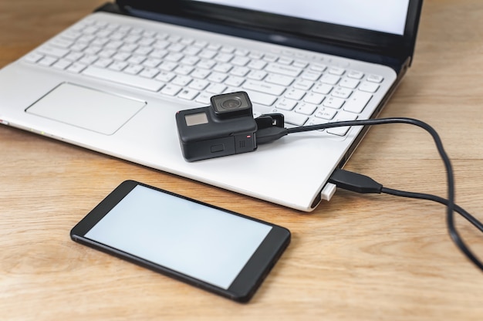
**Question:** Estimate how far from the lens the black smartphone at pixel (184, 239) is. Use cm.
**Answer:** It's about 58.2 centimeters away.

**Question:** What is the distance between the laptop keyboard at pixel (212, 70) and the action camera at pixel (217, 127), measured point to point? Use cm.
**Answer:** My estimate is 12.0 centimeters.

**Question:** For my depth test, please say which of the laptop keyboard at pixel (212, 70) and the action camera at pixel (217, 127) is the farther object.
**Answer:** The laptop keyboard is more distant.

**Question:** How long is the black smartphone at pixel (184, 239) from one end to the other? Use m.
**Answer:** It measures roughly 0.136 meters.

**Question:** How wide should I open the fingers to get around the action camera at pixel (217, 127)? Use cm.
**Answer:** My estimate is 5.9 centimeters.

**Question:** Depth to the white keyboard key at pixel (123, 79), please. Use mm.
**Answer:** Close to 731 millimeters.

